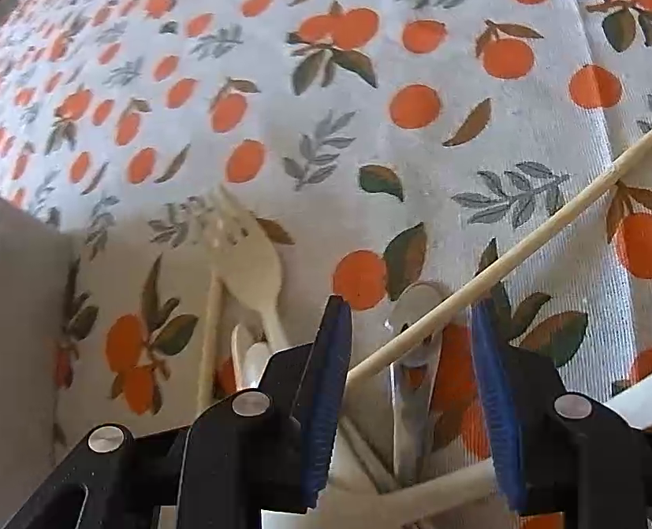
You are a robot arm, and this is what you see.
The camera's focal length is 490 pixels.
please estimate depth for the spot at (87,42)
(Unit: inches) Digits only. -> 13.3
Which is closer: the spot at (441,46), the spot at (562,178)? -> spot at (562,178)
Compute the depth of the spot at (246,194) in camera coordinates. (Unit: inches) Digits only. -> 7.9
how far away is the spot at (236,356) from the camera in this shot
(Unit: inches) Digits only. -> 7.0
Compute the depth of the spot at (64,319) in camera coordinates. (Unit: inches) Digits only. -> 9.1
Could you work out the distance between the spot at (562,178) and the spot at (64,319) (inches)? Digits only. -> 9.5
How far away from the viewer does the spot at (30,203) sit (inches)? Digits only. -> 11.3
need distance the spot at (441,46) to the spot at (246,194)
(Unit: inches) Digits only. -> 4.1
